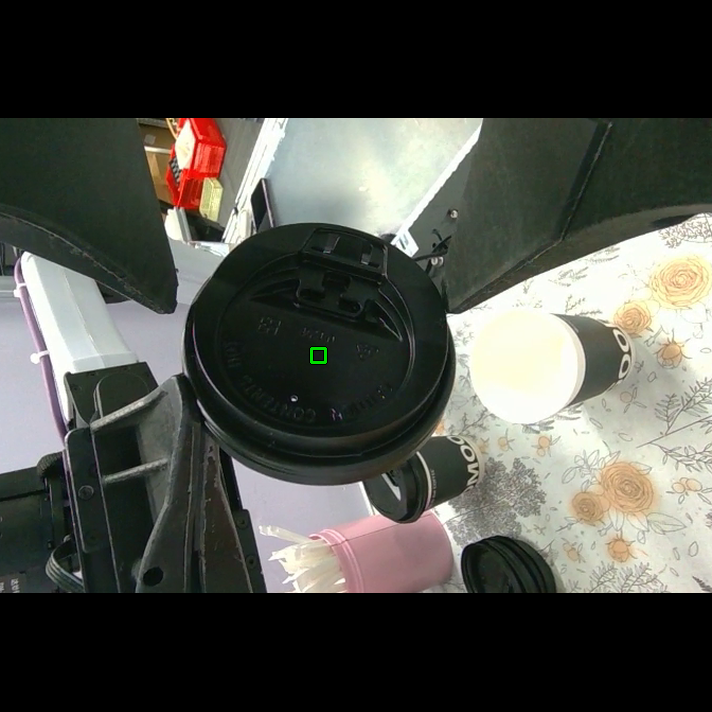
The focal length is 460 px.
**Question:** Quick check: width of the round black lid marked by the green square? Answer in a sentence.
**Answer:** The round black lid marked by the green square is roughly 3.2 inches across.

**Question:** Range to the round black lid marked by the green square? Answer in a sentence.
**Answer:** The depth at the round black lid marked by the green square is 5.3 inches.

